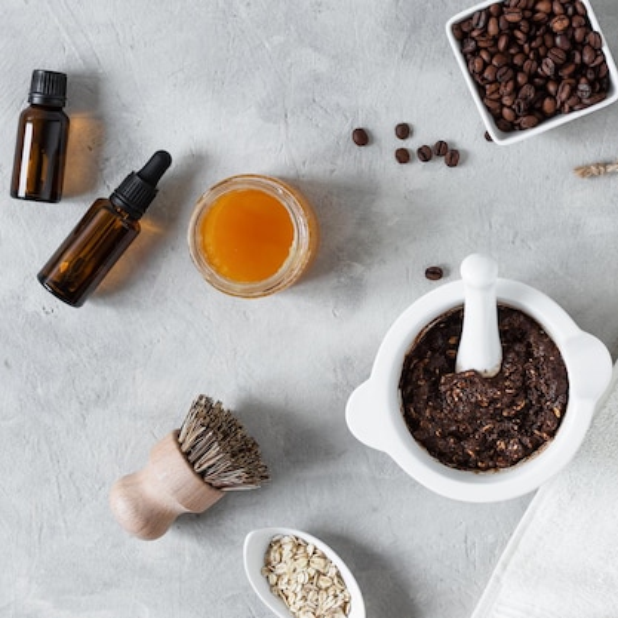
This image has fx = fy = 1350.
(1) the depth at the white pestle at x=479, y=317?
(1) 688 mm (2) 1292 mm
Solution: (1) 688 mm
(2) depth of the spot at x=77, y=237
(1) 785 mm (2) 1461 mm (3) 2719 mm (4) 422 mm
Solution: (1) 785 mm
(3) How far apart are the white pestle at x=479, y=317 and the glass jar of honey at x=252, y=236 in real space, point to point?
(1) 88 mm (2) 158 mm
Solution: (2) 158 mm
